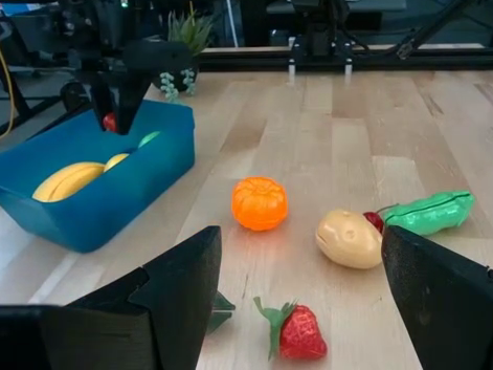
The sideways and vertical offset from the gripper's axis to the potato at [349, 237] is 4.8 cm right and 7.0 cm down.
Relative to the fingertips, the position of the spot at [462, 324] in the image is lower.
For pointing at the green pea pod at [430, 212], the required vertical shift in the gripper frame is down.
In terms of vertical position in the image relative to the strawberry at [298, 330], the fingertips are further up.
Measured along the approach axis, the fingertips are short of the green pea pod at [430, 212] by 15.9 cm.
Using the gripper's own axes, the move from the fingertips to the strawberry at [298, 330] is 0.6 cm right, 9.8 cm down and 6.6 cm forward.
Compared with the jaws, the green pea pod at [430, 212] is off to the right.
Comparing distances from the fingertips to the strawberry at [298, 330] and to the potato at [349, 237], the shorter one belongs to the strawberry.
